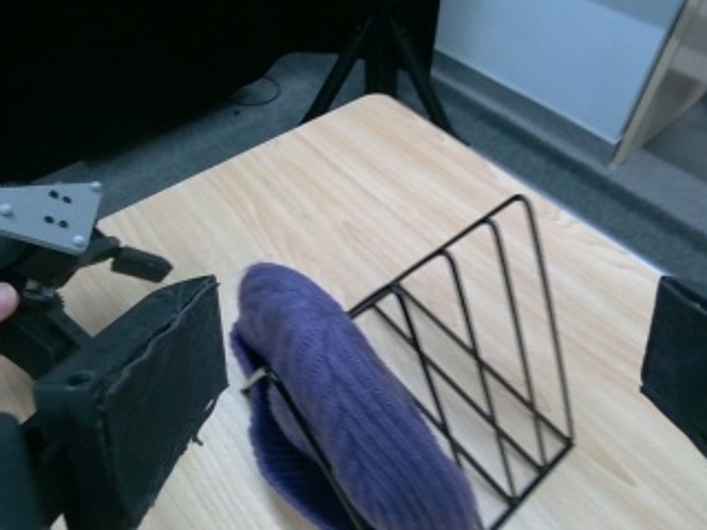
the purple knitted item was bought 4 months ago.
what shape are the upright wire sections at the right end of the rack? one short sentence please they're triangular.
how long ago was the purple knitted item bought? 4 months ago
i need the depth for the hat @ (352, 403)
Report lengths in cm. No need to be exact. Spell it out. eighteen centimetres
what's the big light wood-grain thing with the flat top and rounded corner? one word table
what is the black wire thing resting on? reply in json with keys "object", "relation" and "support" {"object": "black wire rack", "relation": "on", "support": "table"}
